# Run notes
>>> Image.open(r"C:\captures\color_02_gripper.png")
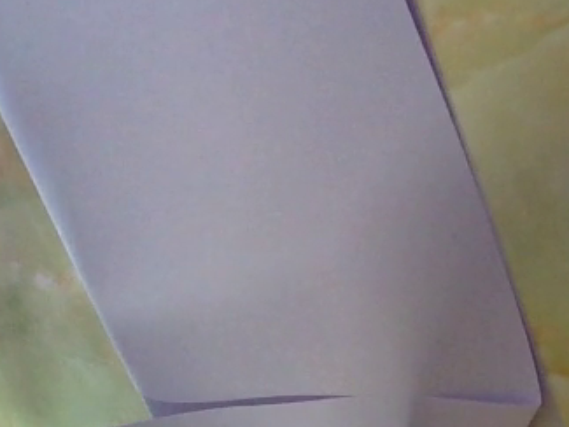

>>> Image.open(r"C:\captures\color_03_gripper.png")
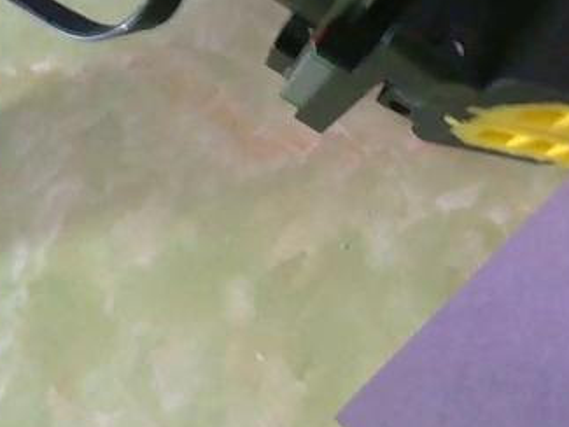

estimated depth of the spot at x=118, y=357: 24.5 centimeters.
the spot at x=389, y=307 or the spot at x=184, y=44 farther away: The spot at x=184, y=44.
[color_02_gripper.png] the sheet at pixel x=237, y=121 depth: 9.6 centimeters.
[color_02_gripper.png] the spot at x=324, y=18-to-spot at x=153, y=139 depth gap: 3.8 centimeters.
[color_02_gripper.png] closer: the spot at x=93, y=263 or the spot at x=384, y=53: The spot at x=384, y=53.
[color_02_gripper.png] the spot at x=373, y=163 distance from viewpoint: 7.8 centimeters.
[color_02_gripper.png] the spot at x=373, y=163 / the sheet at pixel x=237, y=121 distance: 2.5 centimeters.
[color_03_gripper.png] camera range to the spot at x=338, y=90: 14.6 centimeters.
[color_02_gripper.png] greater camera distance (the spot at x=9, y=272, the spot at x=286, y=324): The spot at x=9, y=272.
